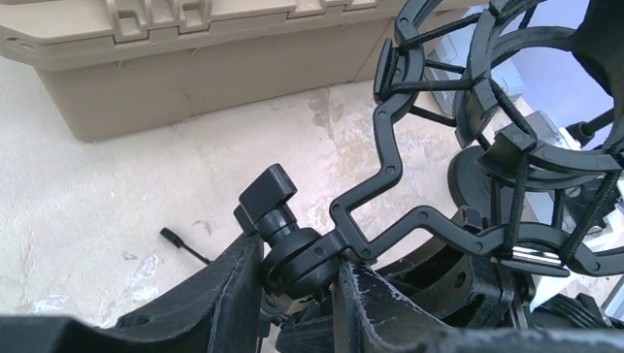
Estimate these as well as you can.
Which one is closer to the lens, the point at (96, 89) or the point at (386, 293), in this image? the point at (386, 293)
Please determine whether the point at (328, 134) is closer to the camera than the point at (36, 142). nope
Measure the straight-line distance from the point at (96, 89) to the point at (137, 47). 7.6cm
